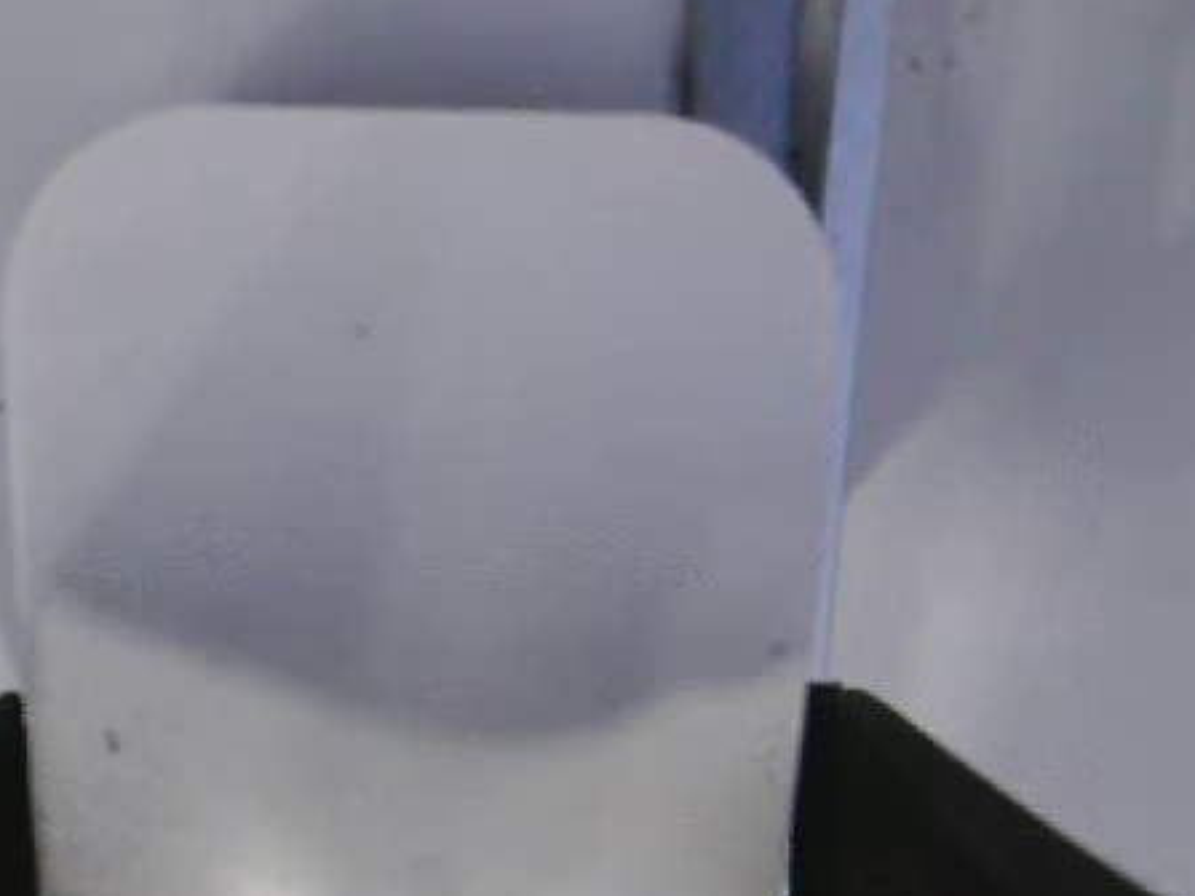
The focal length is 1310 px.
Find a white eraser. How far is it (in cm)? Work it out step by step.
Position in the image: (415, 442)
Edges: (33, 648), (808, 648)
Size in the image = 808 - 33 = 775 px
Real size ≈ 6.3 cm
Depth = focal length * real size / size in the image = 1310 * 6.3 / 775 = 10.6 cm
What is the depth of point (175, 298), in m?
0.101
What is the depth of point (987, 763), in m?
0.162
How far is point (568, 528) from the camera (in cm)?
10.5
